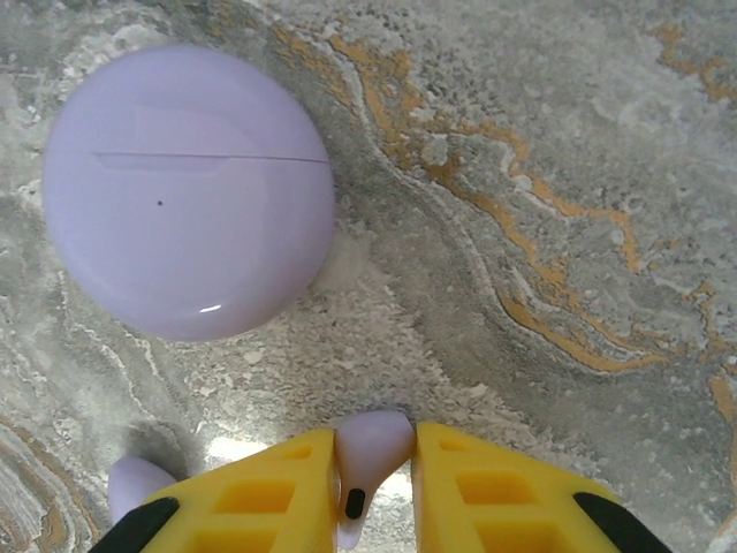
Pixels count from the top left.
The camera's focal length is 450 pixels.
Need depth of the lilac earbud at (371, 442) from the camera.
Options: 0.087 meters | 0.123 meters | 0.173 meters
0.087 meters
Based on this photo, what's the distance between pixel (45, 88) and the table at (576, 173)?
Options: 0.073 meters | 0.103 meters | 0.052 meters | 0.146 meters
0.103 meters
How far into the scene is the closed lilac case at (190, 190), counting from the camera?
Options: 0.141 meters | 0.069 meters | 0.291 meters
0.069 meters
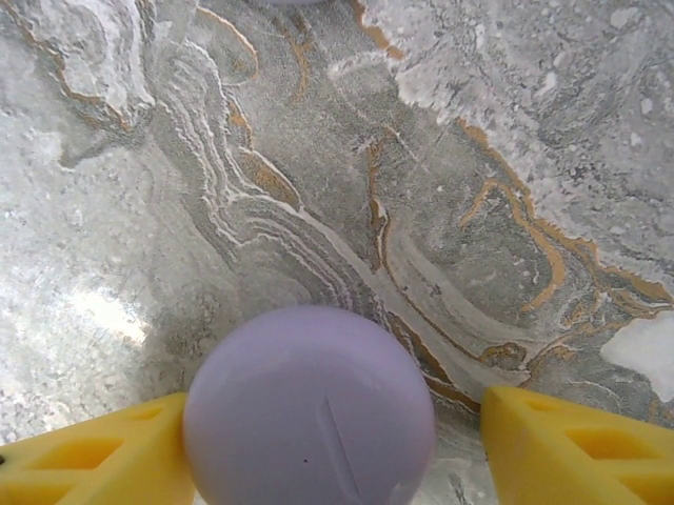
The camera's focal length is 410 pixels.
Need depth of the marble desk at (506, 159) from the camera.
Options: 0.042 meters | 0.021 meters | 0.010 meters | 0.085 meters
0.085 meters
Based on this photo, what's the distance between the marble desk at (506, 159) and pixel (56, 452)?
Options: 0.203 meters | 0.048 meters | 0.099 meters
0.099 meters
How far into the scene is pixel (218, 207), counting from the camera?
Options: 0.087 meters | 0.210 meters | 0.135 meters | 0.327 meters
0.087 meters
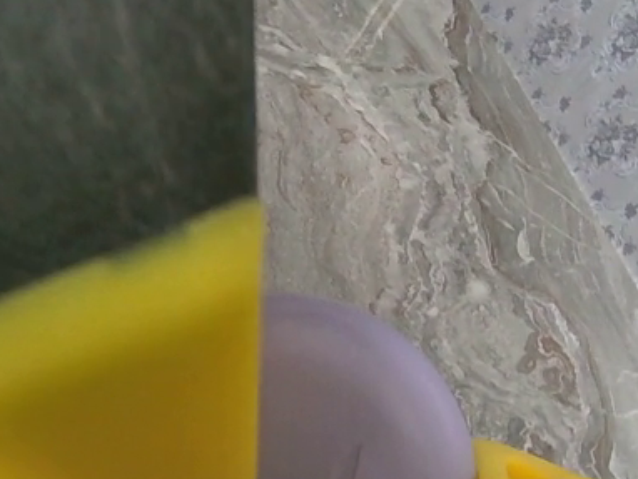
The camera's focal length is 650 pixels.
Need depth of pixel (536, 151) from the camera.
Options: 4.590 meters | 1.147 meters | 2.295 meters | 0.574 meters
0.574 meters
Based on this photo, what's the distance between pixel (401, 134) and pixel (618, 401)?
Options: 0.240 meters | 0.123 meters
0.240 meters
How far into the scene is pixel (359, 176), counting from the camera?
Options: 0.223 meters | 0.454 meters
0.454 meters
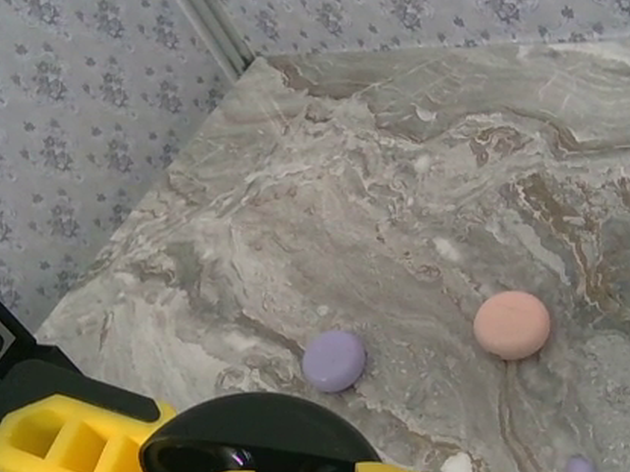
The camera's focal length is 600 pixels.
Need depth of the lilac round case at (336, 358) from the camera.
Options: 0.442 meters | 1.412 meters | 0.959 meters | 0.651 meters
0.442 meters
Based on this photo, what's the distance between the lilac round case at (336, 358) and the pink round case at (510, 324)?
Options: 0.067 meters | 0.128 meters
0.128 meters
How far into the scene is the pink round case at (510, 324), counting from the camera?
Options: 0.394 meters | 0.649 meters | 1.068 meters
0.394 meters
